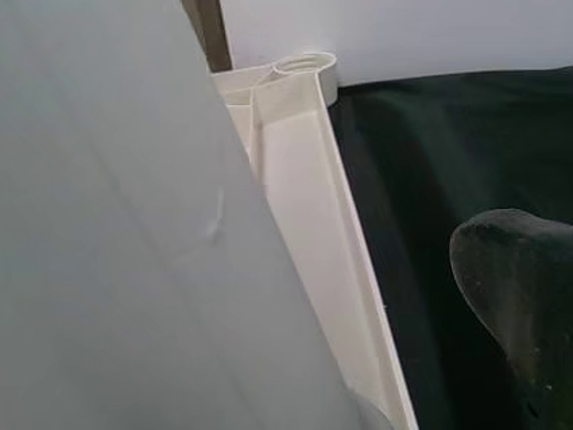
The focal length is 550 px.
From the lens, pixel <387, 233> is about 33 centimeters away.
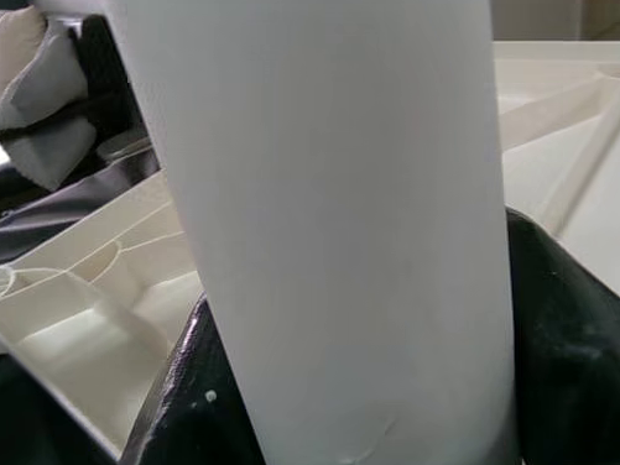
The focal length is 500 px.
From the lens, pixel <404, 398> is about 6 centimeters away.
